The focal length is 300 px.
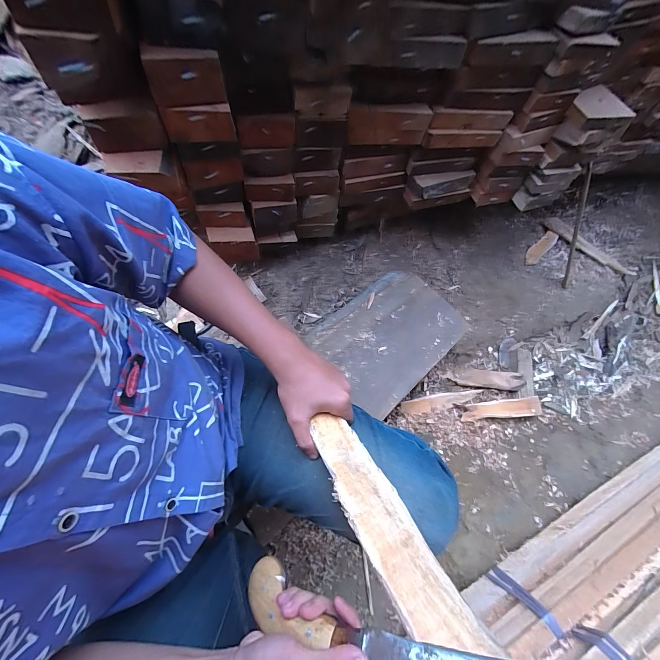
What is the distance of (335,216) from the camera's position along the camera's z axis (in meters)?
0.93

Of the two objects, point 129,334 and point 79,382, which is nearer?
point 79,382

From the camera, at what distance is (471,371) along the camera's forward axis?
3.351ft

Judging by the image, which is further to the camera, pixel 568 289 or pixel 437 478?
pixel 568 289

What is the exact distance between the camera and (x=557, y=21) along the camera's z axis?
56.8cm

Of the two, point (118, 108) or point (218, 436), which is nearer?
point (218, 436)

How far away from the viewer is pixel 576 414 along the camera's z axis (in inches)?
38.71

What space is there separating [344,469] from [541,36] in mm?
853

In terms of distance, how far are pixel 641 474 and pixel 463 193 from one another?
2.832ft

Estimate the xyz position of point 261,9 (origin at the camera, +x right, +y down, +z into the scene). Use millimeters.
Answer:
(-111, -521, 490)

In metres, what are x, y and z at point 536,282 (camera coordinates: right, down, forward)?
(0.759, -0.173, 1.108)

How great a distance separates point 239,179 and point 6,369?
0.70 meters

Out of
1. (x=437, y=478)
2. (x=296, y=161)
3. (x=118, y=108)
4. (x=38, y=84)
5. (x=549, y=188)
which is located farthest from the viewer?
(x=38, y=84)

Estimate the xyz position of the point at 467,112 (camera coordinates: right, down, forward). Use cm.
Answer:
(31.9, -50.4, 69.8)

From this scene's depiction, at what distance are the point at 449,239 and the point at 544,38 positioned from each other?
23.43 inches

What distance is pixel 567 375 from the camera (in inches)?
41.46

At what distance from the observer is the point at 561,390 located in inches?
40.23

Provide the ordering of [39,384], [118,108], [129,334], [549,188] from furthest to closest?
[549,188]
[118,108]
[129,334]
[39,384]

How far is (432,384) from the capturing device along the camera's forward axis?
1016 millimetres

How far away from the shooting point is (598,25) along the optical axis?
58.1 cm

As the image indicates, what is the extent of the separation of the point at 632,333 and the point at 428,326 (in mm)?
860

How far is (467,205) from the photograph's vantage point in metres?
1.15

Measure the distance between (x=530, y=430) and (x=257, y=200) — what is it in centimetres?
107.5
